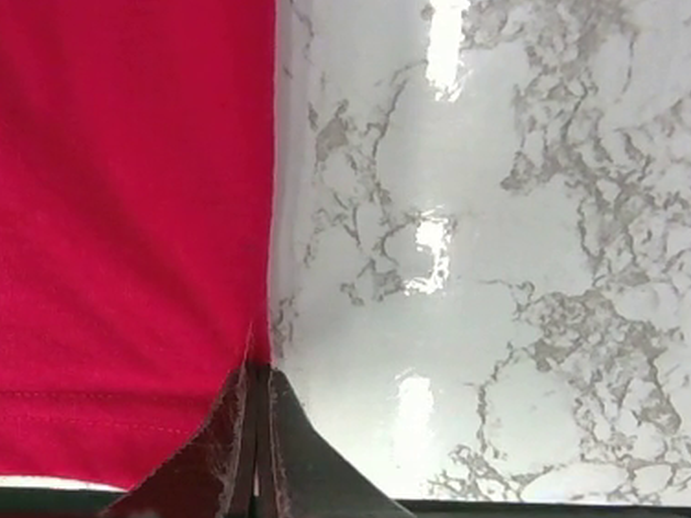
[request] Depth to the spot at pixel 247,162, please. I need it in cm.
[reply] 13.1
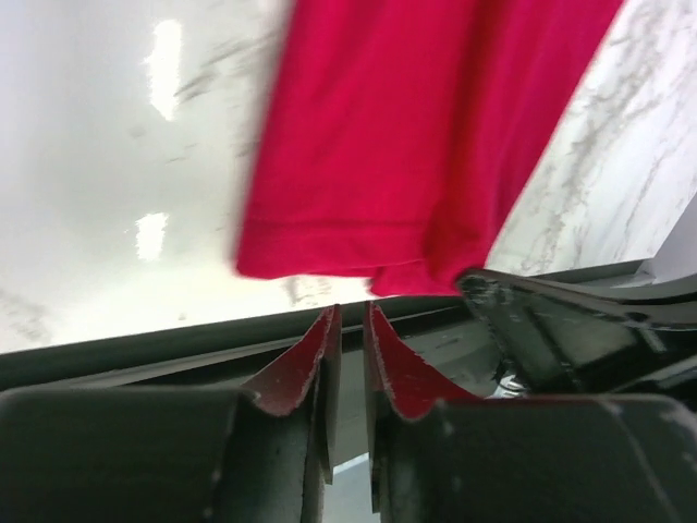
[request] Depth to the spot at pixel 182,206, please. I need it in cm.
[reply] 15.4
